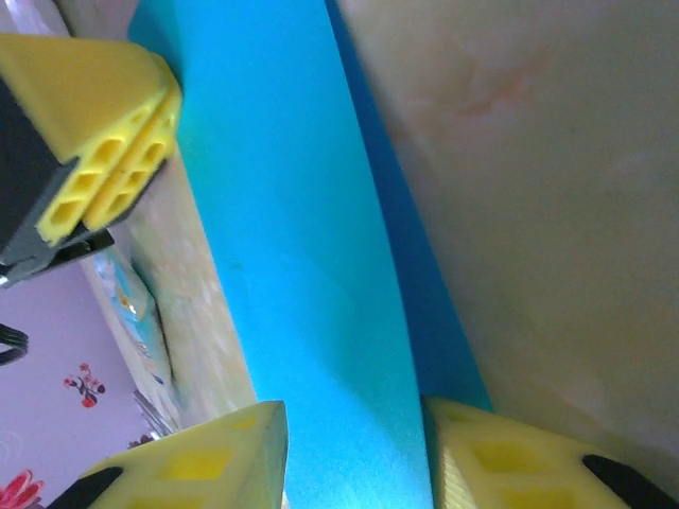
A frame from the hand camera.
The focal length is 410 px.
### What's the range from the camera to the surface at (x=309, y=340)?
about 4.9in

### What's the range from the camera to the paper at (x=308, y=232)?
about 4.2in

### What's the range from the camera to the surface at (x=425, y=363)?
about 3.6in

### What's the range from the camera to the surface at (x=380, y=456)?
about 4.6in

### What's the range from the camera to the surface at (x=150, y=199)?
about 8.1in

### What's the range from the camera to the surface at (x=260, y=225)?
about 4.9in

